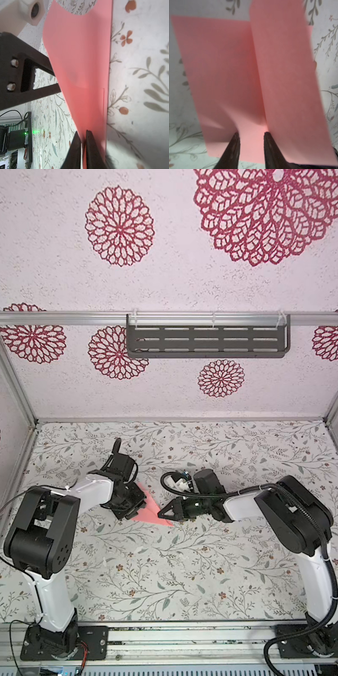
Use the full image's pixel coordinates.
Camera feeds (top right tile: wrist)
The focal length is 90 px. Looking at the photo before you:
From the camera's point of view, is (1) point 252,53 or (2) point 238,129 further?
(2) point 238,129

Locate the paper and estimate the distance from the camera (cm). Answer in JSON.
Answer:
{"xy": [219, 70], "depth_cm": 6.4}

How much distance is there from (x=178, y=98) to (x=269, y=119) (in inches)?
2.86

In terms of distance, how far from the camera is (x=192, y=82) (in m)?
0.060

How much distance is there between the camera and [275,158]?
6.2cm

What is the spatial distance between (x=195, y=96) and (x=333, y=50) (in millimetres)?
141

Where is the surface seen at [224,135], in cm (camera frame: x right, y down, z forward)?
(-2.7, 4.4, 8.8)

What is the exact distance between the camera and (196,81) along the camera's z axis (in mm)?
61

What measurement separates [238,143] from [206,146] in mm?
29

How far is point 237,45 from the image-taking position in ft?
0.203

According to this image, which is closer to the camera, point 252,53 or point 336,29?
point 252,53

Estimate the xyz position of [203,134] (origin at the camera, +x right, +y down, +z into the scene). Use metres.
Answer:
(-0.042, 0.039, 0.079)

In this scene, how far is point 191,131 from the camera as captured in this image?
73mm

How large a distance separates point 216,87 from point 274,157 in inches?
2.32

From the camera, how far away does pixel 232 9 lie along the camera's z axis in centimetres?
5.4

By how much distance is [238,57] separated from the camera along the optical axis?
0.065 m

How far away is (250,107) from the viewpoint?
8.7 centimetres

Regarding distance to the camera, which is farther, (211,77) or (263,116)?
(263,116)
